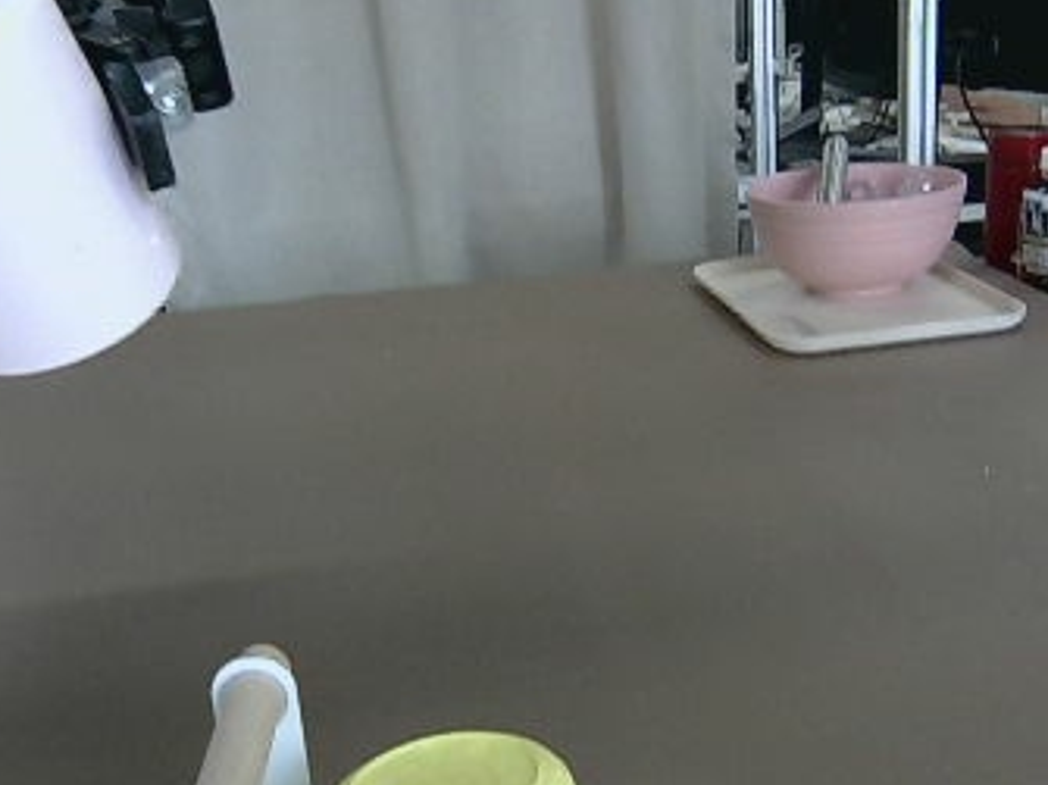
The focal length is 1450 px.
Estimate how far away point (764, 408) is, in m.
1.04
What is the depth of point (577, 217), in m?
2.01
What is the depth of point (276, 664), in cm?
35.2
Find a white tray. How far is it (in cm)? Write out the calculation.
Location: (943, 301)
Endpoints: (719, 303), (1020, 313)
Size in the image = √((1020 − 719)² + (313 − 303)²) = 301 px
True size ≈ 25.4 cm
Distance from the camera = focal length × true size ÷ size in the image = 1450 × 25.4 ÷ 301 = 122.4 cm
